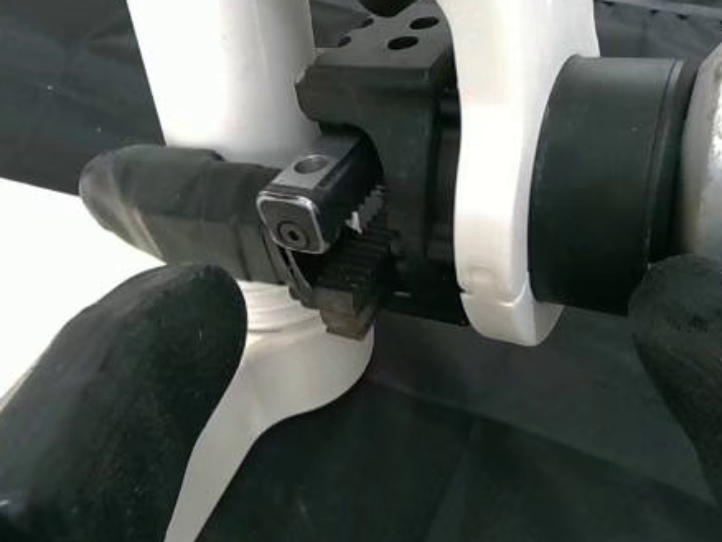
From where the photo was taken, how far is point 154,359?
7.5 cm

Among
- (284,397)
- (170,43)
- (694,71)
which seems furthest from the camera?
(284,397)

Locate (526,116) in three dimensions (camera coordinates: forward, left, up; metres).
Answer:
(0.106, -0.027, 0.025)

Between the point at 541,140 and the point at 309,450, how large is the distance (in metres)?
0.13

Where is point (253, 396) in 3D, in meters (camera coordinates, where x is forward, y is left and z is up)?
(0.191, 0.030, -0.035)

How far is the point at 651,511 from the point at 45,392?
0.17 meters

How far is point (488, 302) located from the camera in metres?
0.12

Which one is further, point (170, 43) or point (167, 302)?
point (170, 43)

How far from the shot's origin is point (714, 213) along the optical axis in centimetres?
9.5

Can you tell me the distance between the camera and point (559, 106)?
0.11 meters

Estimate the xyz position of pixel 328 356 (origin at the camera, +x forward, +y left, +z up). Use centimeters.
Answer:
(19.2, 0.9, -2.4)

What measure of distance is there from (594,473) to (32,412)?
0.16 meters

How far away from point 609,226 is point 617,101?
20 mm

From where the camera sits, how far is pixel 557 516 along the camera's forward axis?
18.2 cm

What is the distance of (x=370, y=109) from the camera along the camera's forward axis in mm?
119

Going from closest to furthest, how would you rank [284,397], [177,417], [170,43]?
[177,417]
[170,43]
[284,397]

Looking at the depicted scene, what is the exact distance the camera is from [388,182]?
0.12m

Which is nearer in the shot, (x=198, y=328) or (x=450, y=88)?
(x=198, y=328)

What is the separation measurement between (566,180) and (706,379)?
0.04 meters

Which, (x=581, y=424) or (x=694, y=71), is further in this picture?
(x=581, y=424)

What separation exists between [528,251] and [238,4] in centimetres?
7.9

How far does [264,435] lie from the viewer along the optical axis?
0.21m

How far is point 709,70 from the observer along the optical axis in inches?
3.94
